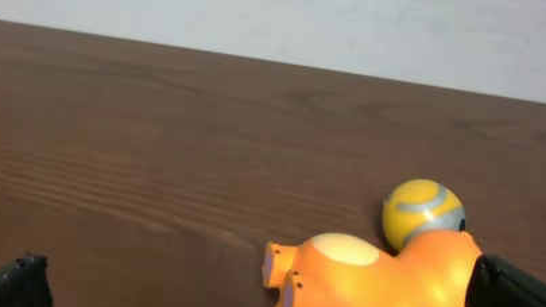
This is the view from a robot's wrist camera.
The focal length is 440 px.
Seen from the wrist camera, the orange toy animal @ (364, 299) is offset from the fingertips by 57 millimetres right.
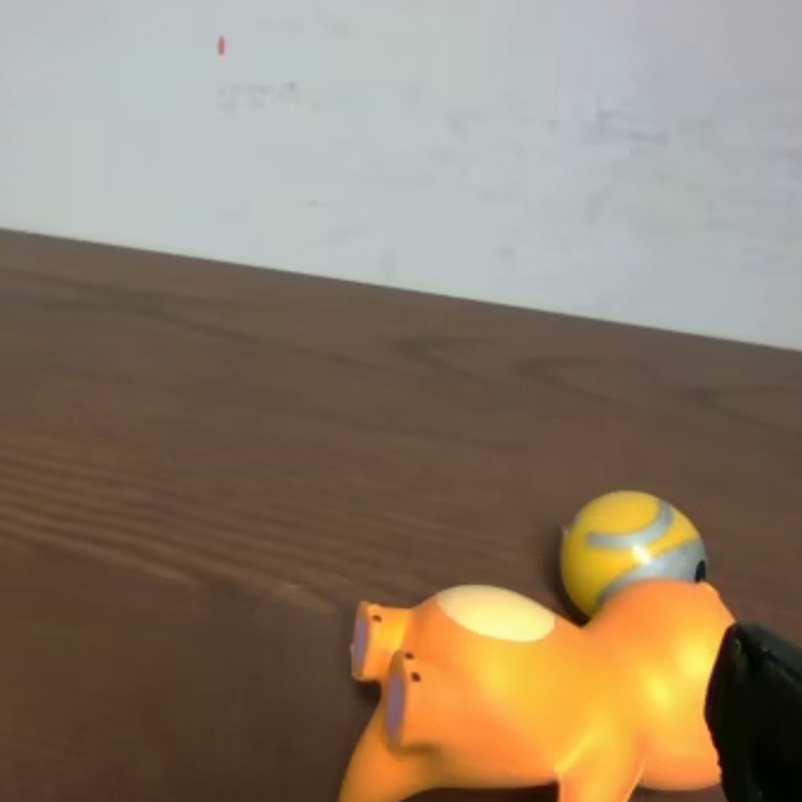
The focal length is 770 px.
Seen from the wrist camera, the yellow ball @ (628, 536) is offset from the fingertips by 117 millimetres right.
